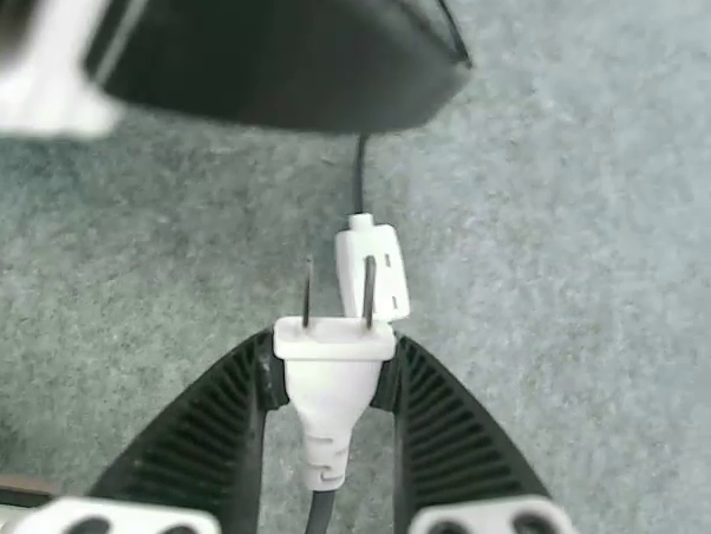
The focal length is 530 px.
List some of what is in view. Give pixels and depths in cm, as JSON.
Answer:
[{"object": "white two-prong plug", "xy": [334, 330], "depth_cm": 12.7}, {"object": "outlet socket", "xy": [386, 248], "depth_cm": 28.6}]

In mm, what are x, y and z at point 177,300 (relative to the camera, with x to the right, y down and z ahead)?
(-85, 16, 256)

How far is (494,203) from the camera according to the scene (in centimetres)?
32.4

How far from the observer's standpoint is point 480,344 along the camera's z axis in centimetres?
32.2

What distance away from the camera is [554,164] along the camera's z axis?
13.37 inches

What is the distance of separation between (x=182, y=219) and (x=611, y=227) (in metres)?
0.272

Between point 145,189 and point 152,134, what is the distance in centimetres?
2.6

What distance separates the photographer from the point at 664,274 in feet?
1.233

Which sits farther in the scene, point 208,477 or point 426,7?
point 426,7

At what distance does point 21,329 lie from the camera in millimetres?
231

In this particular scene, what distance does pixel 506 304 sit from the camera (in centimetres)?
32.9

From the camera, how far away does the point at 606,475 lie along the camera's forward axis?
0.360m

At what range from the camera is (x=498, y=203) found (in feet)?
1.067

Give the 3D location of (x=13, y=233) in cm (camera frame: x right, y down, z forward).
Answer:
(-14.6, -1.4, 22.9)

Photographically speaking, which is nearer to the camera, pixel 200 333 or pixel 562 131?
pixel 200 333

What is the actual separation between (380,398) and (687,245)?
0.348 m

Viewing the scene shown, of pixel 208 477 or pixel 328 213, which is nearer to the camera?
pixel 208 477

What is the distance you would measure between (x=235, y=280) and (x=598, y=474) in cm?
26.9
